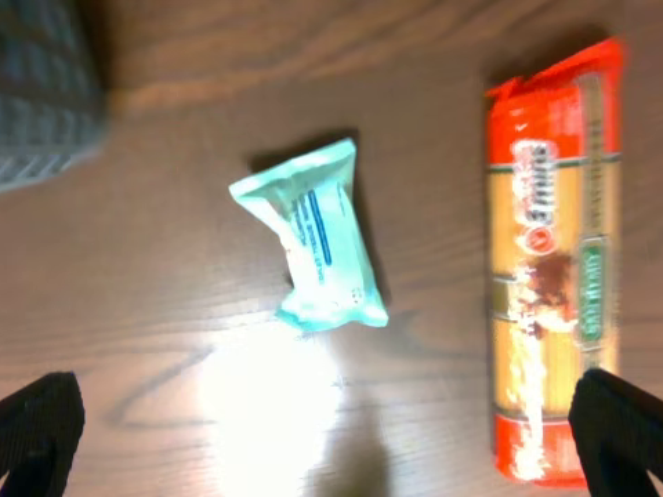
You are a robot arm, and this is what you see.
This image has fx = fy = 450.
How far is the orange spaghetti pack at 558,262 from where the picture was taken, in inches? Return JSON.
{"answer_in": 11.7}
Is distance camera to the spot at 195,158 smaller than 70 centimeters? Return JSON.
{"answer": true}
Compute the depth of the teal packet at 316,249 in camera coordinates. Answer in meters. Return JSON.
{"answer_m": 0.291}
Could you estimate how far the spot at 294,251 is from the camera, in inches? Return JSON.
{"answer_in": 11.5}
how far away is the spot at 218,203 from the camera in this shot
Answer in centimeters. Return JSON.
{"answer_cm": 33.1}
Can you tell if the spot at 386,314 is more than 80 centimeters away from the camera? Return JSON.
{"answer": false}
